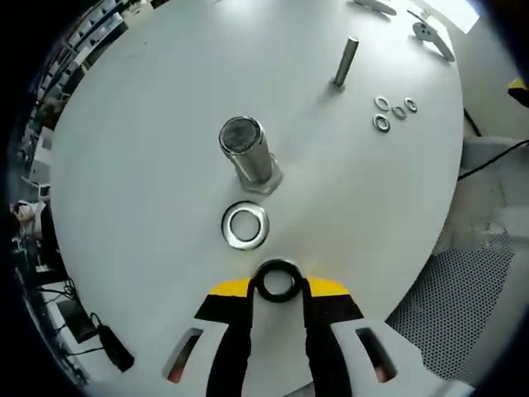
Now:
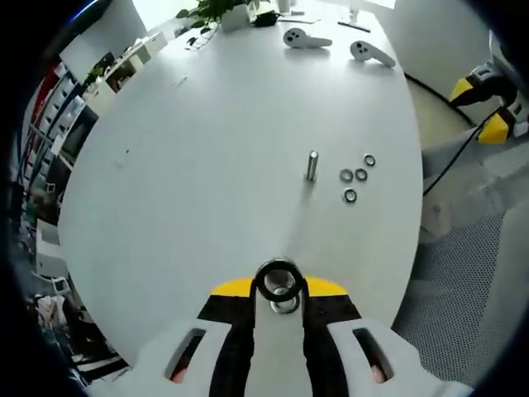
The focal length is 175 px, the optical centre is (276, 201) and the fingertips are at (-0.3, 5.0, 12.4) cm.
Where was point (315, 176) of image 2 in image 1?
[345, 82]
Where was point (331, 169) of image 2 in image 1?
[366, 90]
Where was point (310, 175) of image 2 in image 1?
[339, 79]
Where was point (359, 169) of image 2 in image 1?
[397, 107]
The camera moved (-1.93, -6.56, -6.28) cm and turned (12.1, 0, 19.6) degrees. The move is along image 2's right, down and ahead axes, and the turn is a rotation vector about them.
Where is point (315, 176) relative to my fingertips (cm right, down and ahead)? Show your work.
In image 1: (345, 82)
Lens distortion: too large to triangulate
Depth ≈ 22.3 cm
Right of the camera = (x - centre x) × depth / focal length = (315 - 276) × 22.3 / 175 = 5.0 cm
Down from the camera = (y - centre y) × depth / focal length = (176 - 201) × 22.3 / 175 = -3.2 cm
Offset = (right, down, depth) - fingertips = (5.0, -3.2, 22.3) - (-0.3, 5.0, 12.4) = (5.3, -8.2, 9.9) cm
Between the fingers? no
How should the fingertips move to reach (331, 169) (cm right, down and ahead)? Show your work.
In image 1: (366, 90)
Lens distortion: too large to triangulate
Depth ≈ 22.4 cm
Right of the camera ≈ 7.4 cm
Down from the camera ≈ -4.4 cm
Offset = (right, down, depth) - fingertips = (7.4, -4.4, 22.4) - (-0.3, 5.0, 12.4) = (7.7, -9.4, 10.0) cm
Between the fingers? no
